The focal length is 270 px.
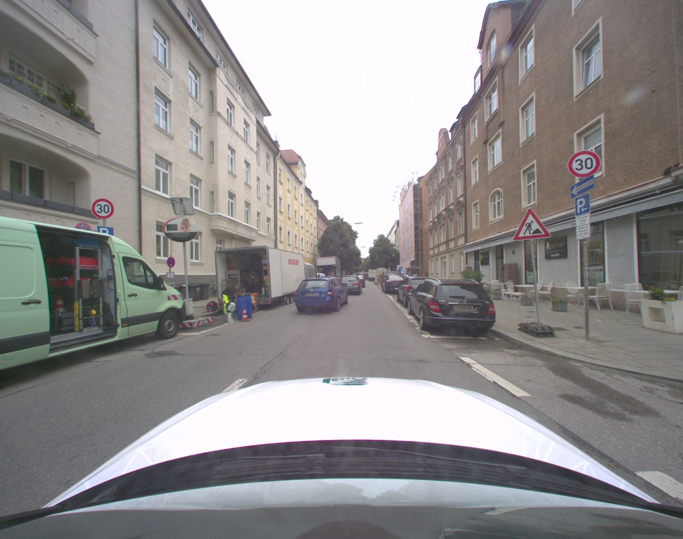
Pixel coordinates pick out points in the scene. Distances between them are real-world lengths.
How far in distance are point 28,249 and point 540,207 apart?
17.3 m

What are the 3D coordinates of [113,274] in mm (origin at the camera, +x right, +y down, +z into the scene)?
(-4904, 98, 5888)

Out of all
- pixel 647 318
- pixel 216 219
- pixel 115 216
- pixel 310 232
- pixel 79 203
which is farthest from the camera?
pixel 310 232

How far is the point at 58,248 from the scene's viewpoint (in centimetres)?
491

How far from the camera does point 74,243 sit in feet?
17.6

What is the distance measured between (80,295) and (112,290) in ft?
1.78

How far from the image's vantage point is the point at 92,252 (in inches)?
234

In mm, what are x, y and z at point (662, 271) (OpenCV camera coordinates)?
(9790, 60, 8320)

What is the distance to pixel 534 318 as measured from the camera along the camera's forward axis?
331 inches

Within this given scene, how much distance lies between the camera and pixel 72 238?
5479mm

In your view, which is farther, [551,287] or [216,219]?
[216,219]

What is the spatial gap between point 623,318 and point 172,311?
12406mm

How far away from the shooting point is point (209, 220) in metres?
19.4

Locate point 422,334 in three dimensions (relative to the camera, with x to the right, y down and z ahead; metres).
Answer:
(2.11, 1.65, 7.04)

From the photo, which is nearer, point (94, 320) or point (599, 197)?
point (94, 320)

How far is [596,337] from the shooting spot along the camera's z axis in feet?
19.6

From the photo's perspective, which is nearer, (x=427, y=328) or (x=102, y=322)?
(x=102, y=322)

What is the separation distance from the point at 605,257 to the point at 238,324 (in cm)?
1274

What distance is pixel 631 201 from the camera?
849 cm

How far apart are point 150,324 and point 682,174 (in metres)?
13.6

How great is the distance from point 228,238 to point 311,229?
32.9 meters

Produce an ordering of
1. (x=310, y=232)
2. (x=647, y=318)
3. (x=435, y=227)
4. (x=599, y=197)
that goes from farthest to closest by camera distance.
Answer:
1. (x=310, y=232)
2. (x=435, y=227)
3. (x=599, y=197)
4. (x=647, y=318)

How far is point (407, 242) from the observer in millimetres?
48572
